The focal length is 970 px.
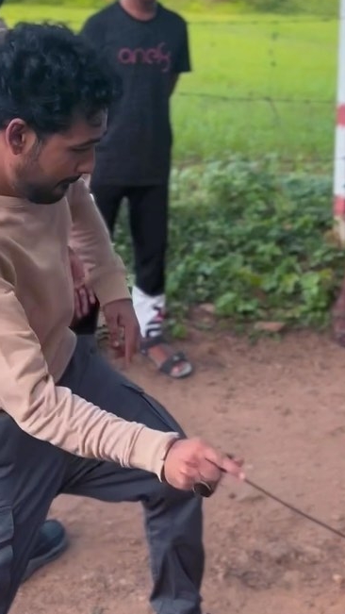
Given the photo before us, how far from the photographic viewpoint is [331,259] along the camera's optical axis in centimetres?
591

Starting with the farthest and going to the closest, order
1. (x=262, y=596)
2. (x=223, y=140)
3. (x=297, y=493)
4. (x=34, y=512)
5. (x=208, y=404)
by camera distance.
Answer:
1. (x=223, y=140)
2. (x=208, y=404)
3. (x=297, y=493)
4. (x=262, y=596)
5. (x=34, y=512)

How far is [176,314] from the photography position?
5.55m

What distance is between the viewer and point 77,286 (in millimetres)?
3004

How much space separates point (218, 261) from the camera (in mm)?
5903

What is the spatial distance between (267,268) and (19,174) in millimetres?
3938

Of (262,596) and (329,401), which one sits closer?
(262,596)

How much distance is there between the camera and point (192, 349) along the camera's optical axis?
5.30m

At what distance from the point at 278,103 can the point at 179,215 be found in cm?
129

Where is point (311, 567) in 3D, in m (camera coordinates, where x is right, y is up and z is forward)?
(0.50, -0.92, 3.50)

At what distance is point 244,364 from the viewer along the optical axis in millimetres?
5187

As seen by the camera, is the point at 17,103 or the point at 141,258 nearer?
the point at 17,103

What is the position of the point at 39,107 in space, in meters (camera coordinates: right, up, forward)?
(-0.27, 0.41, 1.97)

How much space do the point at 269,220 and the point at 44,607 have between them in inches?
138

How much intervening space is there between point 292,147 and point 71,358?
185 inches

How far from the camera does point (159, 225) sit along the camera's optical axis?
4.98 meters

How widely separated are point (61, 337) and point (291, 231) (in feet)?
12.7

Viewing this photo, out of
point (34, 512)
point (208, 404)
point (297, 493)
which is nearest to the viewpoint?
point (34, 512)

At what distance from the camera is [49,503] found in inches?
99.1

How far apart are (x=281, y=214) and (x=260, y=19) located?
71.2 inches

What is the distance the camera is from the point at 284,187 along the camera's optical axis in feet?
21.8

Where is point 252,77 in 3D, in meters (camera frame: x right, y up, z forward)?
(0.59, 1.71, 7.12)

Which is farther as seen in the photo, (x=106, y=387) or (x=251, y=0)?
(x=251, y=0)
